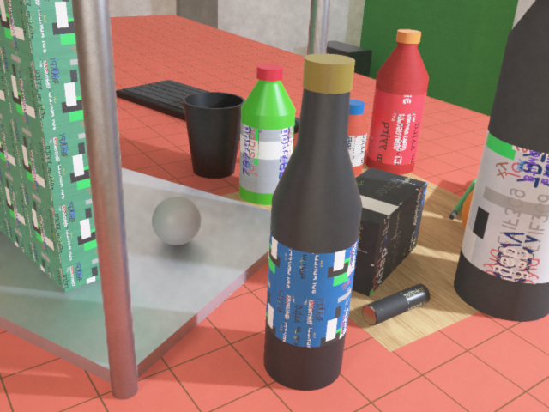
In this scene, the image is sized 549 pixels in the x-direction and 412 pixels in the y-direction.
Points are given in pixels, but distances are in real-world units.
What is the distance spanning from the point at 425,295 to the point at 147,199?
12.89 inches

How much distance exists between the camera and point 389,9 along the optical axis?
3362 mm

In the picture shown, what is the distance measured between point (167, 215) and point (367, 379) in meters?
0.24

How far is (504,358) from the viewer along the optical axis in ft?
1.49

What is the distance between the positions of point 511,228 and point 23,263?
1.404 feet

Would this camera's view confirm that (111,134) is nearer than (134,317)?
Yes

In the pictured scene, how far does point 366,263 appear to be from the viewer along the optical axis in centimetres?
50.9

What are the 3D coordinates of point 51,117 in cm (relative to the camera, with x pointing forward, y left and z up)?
(42.1, 16.5, 6.6)

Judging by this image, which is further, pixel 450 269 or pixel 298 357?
pixel 450 269

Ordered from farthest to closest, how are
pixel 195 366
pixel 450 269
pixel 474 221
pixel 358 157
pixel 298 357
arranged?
pixel 358 157 > pixel 450 269 > pixel 474 221 > pixel 195 366 > pixel 298 357

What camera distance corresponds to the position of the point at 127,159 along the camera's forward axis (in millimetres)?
794

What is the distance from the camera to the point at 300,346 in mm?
394

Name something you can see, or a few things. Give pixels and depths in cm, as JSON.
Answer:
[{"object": "cup", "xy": [213, 132], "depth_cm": 71.1}, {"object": "battery", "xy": [395, 304], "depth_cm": 48.6}]

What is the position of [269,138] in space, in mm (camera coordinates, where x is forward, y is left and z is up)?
(647, 5, 76)

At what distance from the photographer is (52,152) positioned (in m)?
0.43

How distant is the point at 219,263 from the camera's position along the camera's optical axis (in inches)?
21.18

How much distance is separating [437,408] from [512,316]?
0.459ft

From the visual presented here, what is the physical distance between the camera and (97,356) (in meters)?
0.41
